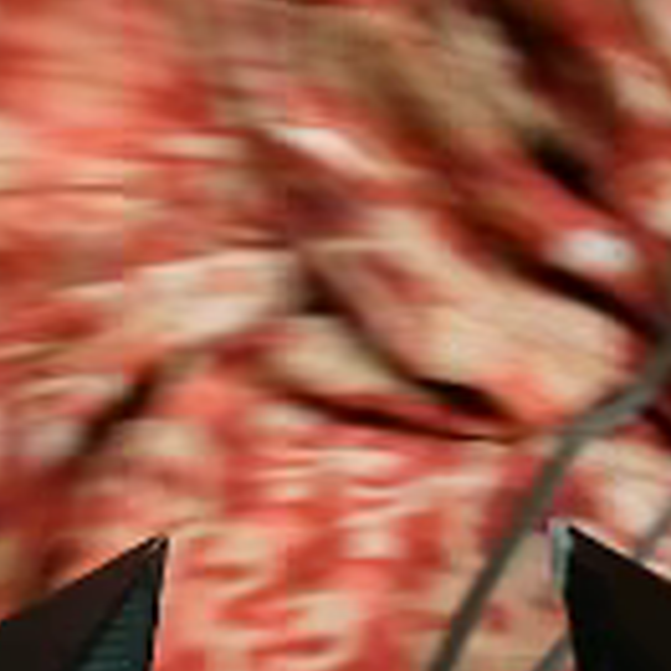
Query: Which has more distance from the camera: the point at column 94, row 171 or the point at column 38, row 581?
Result: The point at column 94, row 171
Query: I'm checking: the point at column 79, row 197 further than 27 inches from the camera? Answer yes or no.
Result: No
Query: Give the 3D distance separating the point at column 227, row 320 and the point at column 632, row 38.
Result: 5.5 inches
Query: i need the depth for the point at column 632, row 38
Result: 13.9 inches
Query: In three-dimensional space, how far apart are the point at column 94, row 171 and the point at column 79, row 197?
Result: 0.4 inches
Query: What distance is the point at column 227, row 320 from the camera at?
Result: 14.2 inches
Query: How far back from the lens is the point at column 217, row 23?
Result: 15.7 inches
